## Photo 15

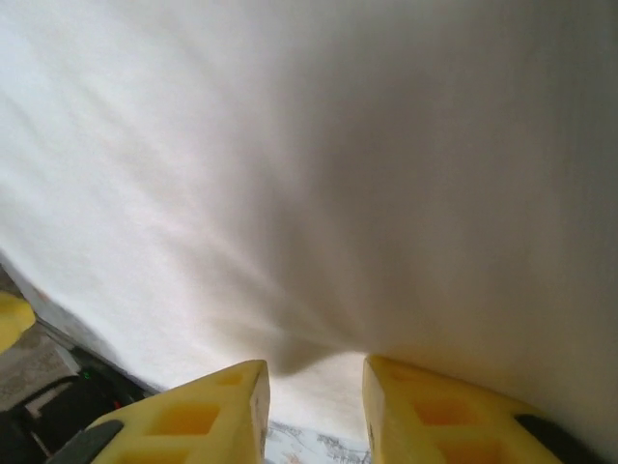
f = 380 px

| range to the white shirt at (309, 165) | 0.08 m |
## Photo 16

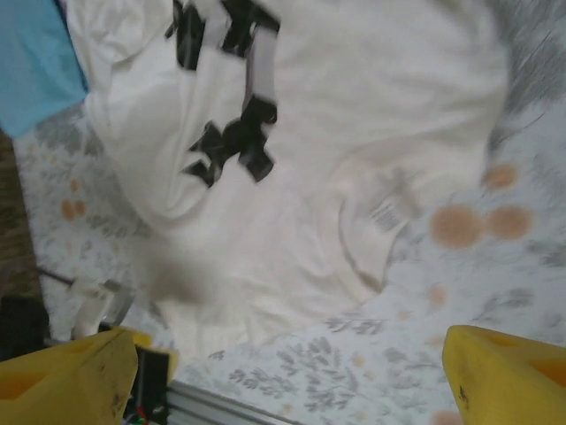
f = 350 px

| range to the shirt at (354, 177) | 0.34 m |
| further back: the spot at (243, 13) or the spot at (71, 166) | the spot at (71, 166) |
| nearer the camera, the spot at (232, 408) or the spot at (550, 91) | the spot at (550, 91) |
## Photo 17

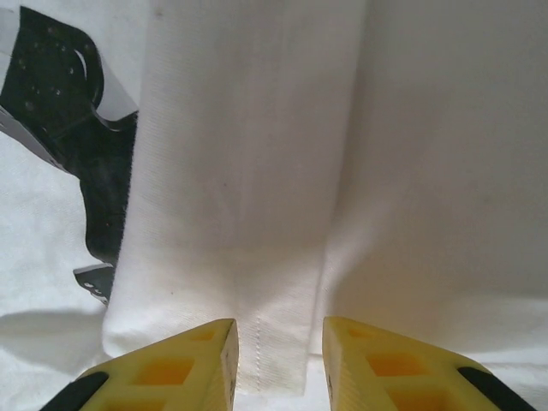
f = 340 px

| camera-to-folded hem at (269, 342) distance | 0.11 m |
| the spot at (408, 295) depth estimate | 0.10 m |
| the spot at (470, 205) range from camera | 0.08 m |
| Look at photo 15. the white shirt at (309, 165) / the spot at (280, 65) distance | 0.02 m |
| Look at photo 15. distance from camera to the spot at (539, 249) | 0.06 m |
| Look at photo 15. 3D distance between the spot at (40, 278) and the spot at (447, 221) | 0.44 m |
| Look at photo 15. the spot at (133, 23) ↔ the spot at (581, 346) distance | 0.12 m |
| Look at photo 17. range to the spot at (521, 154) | 0.07 m |
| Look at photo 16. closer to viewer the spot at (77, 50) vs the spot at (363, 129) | the spot at (363, 129) |
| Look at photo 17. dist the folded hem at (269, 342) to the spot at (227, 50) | 0.09 m |
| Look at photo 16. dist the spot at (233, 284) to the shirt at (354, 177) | 0.21 m |
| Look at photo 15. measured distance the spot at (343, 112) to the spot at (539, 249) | 0.04 m |
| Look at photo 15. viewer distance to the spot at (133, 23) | 0.09 m |
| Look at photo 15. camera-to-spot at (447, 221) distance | 0.07 m |
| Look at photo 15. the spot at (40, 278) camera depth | 0.38 m |
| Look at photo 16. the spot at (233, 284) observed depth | 0.44 m |
